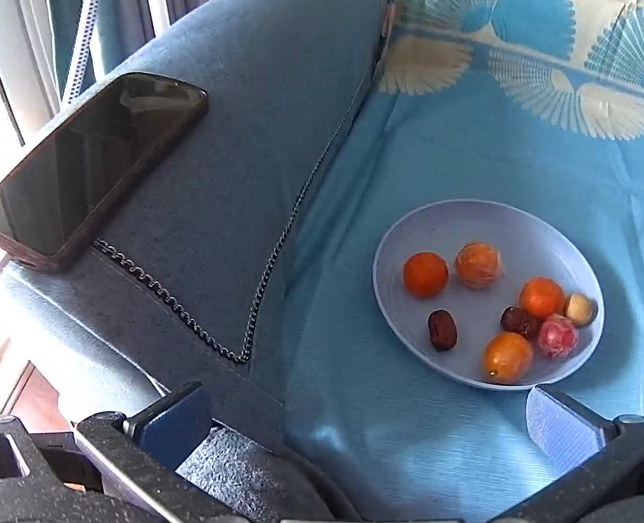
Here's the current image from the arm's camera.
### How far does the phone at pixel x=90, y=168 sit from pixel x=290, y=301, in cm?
18.8 cm

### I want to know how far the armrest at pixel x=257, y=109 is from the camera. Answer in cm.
34.5 cm

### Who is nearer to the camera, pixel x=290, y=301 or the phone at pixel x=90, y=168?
the phone at pixel x=90, y=168

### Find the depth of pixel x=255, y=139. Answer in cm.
33.6 cm

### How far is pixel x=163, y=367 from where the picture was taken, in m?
0.238 m

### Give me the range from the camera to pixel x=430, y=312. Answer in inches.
14.7 in

